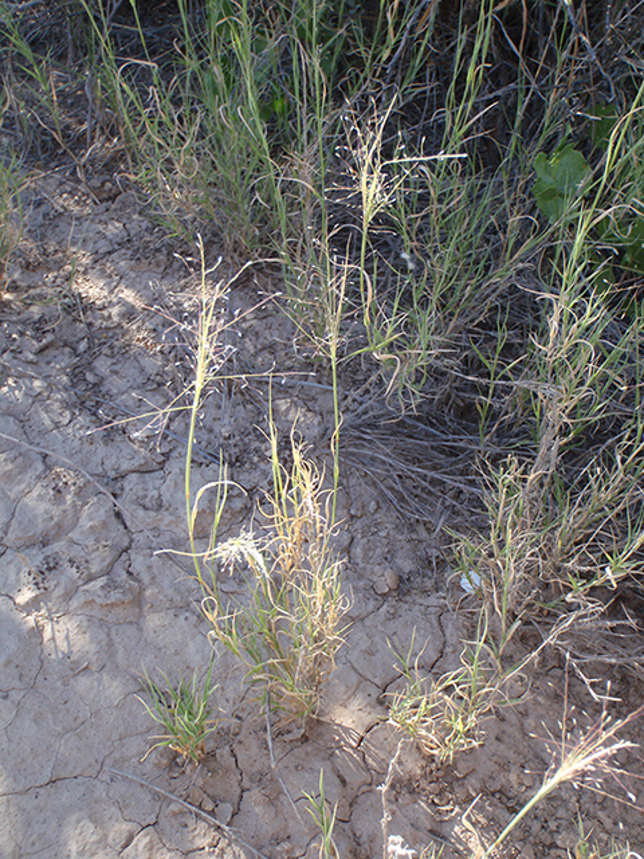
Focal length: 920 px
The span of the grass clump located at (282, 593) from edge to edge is 11 centimeters.
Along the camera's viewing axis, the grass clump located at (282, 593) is 71 centimeters out.
